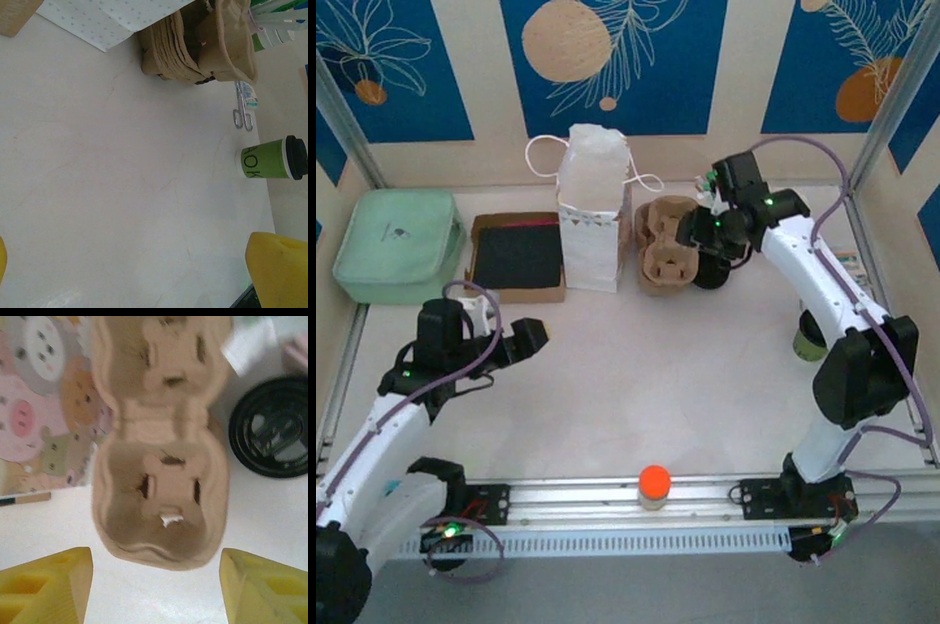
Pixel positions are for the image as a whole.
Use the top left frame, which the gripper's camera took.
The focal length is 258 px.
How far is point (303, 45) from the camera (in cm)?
69.7
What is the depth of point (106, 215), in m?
0.279
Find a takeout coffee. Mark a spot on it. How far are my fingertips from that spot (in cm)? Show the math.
Where the fingertips would meet: pixel (125, 246), depth ≈ 9.4 cm
Takeout coffee: pixel (271, 158), depth ≈ 49.8 cm
Ahead = object depth - fingertip depth = 49.8 - 9.4 = 40.4 cm
Right of the fingertips ≈ 29.2 cm
Down from the fingertips ≈ -2.1 cm
Distance = sqrt(ahead^2 + right^2 + down^2) = sqrt(40.4^2 + 29.2^2 + (-2.1)^2) = 49.9 cm
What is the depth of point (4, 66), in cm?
22.4
